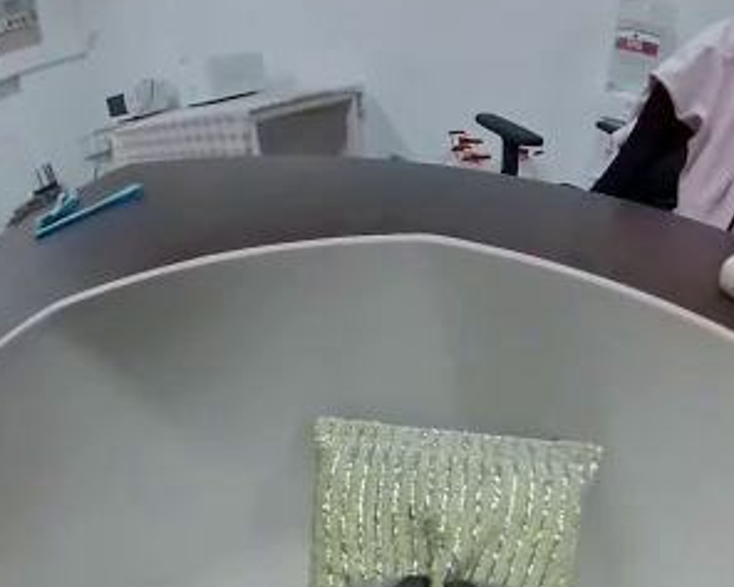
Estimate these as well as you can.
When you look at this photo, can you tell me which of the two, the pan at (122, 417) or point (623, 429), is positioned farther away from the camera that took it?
I'd go with the pan at (122, 417).
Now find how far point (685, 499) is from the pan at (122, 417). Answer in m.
0.178 m or so.
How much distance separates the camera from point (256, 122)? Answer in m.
Point (256, 122) sits about 1.727 m away.
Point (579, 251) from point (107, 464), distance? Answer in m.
Approximately 0.352 m.
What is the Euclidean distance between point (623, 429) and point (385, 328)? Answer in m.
Roughly 0.078 m in a straight line.
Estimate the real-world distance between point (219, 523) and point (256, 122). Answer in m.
I get 1.877 m.
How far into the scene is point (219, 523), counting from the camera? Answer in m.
Roughly 0.120 m.
